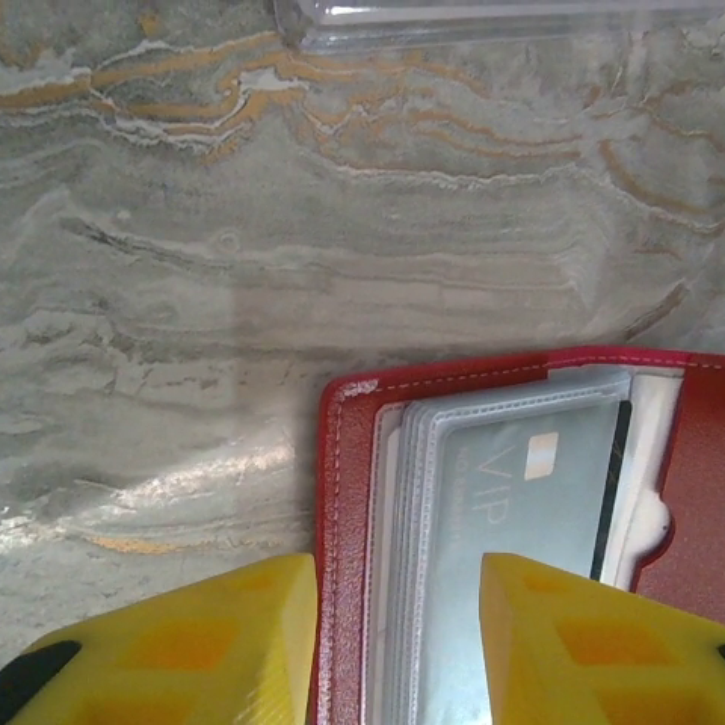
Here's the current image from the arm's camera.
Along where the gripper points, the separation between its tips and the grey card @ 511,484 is 4 centimeters.
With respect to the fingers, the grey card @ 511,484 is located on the right.
